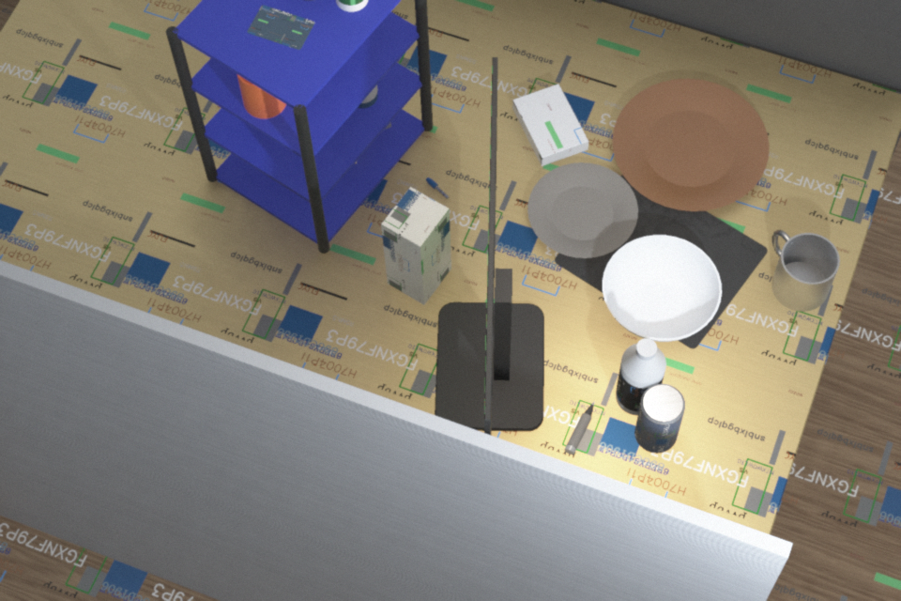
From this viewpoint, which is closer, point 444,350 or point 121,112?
point 444,350

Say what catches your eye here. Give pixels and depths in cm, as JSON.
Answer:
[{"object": "bowl", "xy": [662, 287], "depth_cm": 268.7}, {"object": "monitor", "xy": [469, 343], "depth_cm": 264.3}]

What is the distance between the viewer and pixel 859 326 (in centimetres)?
369.3

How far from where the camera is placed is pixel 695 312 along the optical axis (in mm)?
2654

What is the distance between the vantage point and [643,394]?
97.61 inches

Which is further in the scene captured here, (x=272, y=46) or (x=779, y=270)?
(x=779, y=270)

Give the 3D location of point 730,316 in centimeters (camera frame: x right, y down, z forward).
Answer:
(44.9, 2.6, 266.8)

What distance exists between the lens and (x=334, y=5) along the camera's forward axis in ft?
8.051

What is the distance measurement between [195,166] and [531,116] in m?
0.574

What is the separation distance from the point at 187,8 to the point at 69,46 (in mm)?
216

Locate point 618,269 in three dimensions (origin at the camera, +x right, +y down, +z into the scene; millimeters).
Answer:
(268, -49, 2668)

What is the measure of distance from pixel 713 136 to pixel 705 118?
38 millimetres

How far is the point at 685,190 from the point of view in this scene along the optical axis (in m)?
2.766

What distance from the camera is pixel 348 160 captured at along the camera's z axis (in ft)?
8.682

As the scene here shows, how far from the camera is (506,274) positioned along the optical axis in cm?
239.3

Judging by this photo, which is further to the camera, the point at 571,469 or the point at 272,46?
the point at 272,46

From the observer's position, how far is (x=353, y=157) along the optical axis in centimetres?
264.9

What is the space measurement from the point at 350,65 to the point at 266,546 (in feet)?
2.915
